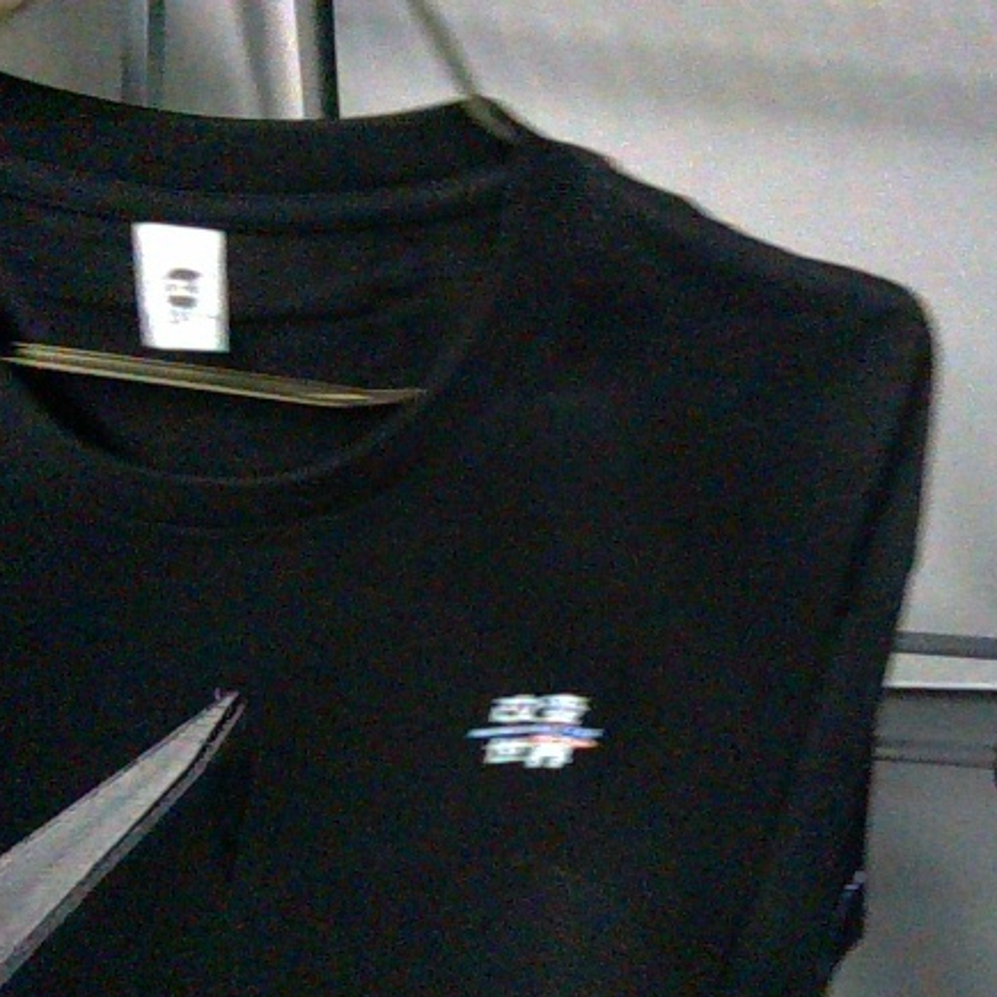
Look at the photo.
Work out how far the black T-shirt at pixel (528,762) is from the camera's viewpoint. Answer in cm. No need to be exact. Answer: 31
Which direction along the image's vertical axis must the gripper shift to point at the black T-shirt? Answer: down
